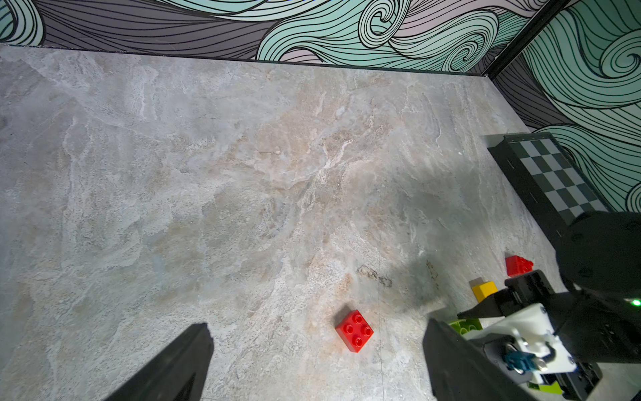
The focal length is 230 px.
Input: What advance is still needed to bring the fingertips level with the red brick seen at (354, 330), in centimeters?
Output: 11.5 cm
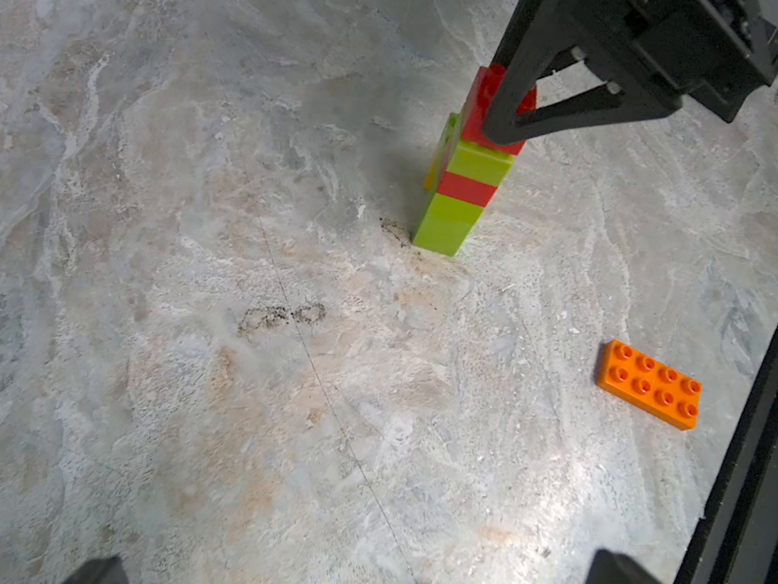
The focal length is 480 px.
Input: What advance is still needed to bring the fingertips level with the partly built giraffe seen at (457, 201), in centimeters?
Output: 22.6 cm
